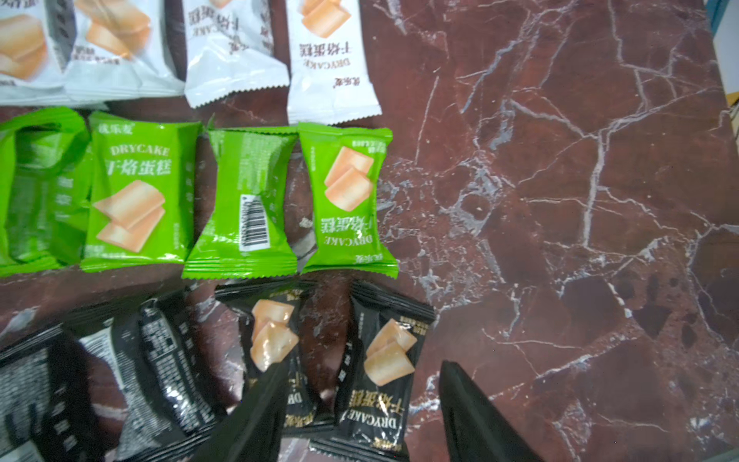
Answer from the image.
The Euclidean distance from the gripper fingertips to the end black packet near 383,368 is 5 centimeters.
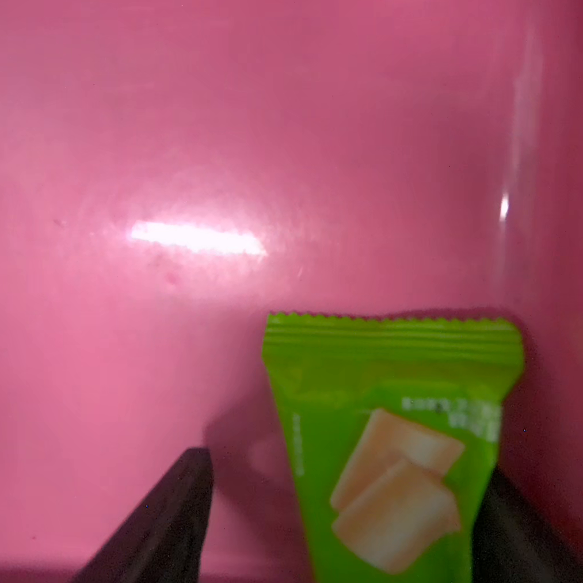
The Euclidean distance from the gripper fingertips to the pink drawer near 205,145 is 8 centimeters.
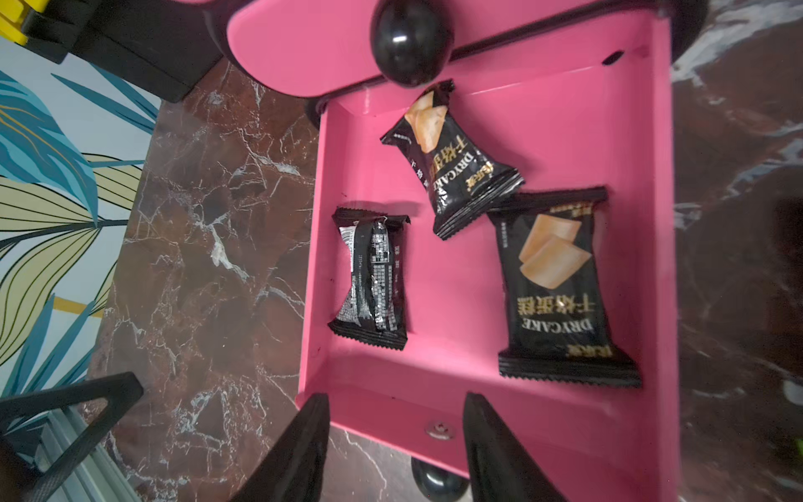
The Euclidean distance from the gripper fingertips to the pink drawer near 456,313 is 8 centimeters.
